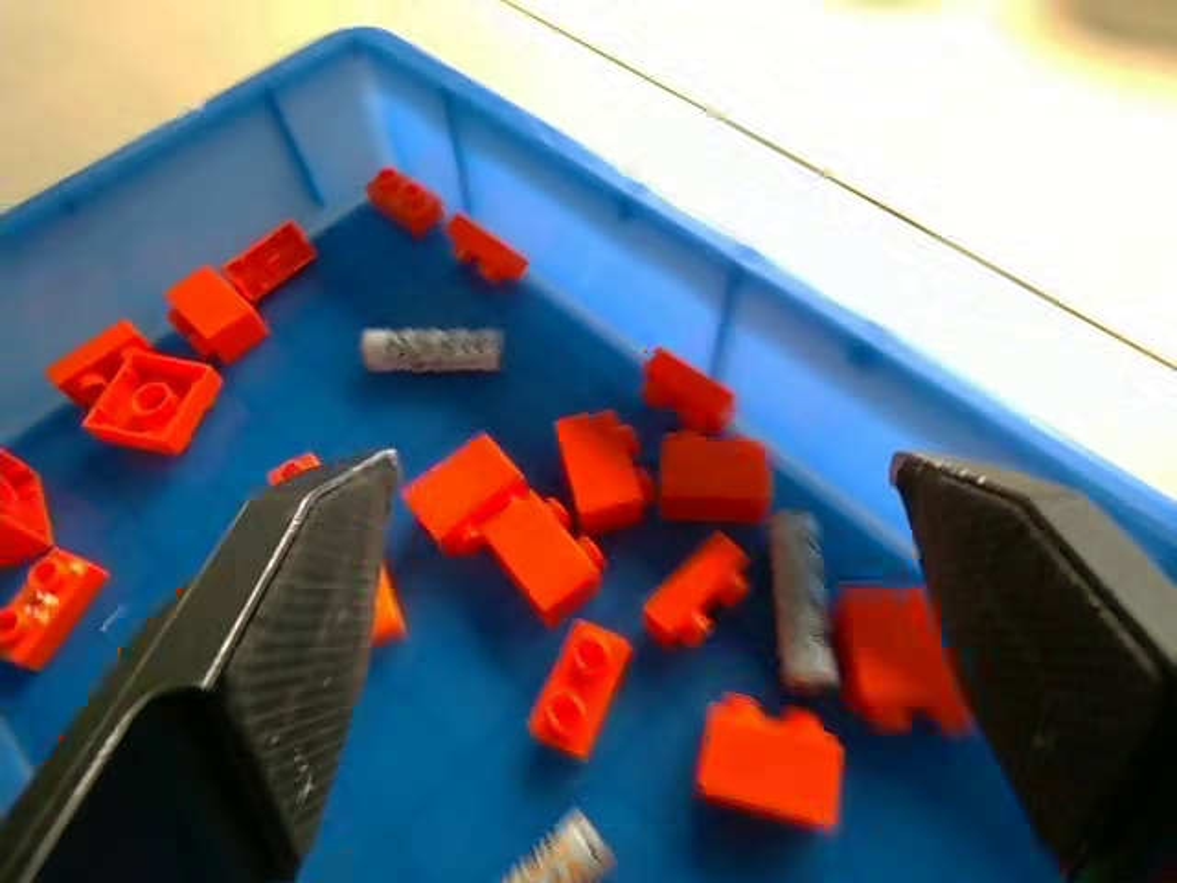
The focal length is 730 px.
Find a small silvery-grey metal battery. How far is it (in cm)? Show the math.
Pixel: (423, 350)
Edges: (361, 350), (502, 350)
Span in the image = 502 - 361 = 141 px
Physical span ≈ 4.7 cm
Distance = focal length × physical span / span in the image = 730 × 4.7 / 141 = 24.3 cm
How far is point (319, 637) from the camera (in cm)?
7.2
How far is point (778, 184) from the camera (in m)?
0.278
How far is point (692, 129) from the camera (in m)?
0.297
